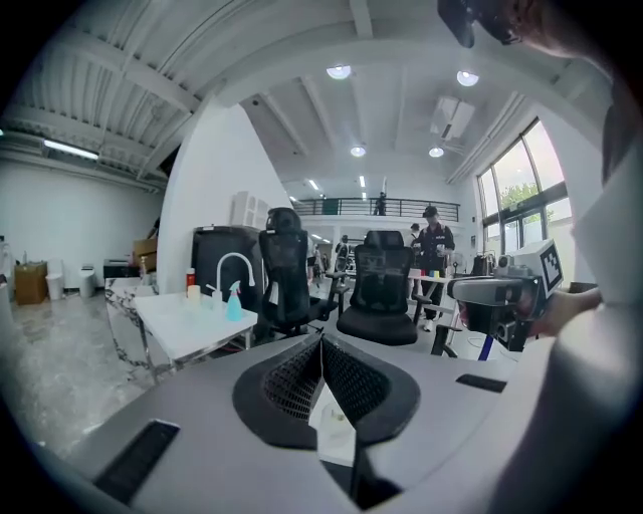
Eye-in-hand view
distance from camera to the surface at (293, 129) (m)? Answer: 5.46
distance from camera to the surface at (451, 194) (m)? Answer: 5.20
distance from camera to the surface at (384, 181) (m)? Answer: 6.12
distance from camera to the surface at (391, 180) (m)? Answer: 6.05
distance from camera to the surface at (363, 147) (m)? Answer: 5.91
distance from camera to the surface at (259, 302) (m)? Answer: 1.33
